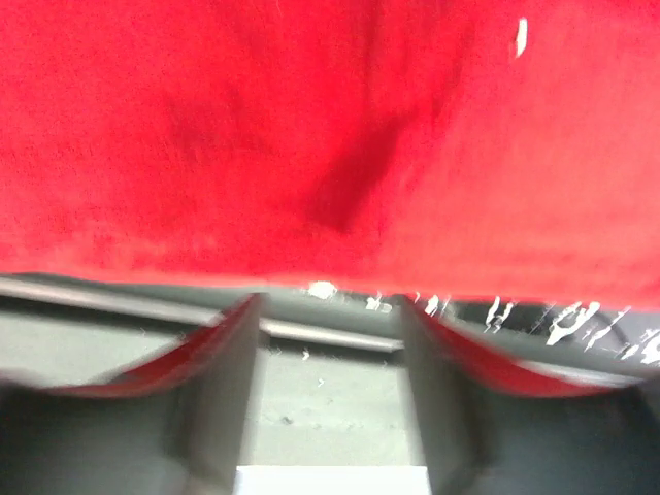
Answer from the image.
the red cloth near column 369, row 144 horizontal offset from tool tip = right: 1.5 centimetres
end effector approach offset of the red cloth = 4.4 centimetres
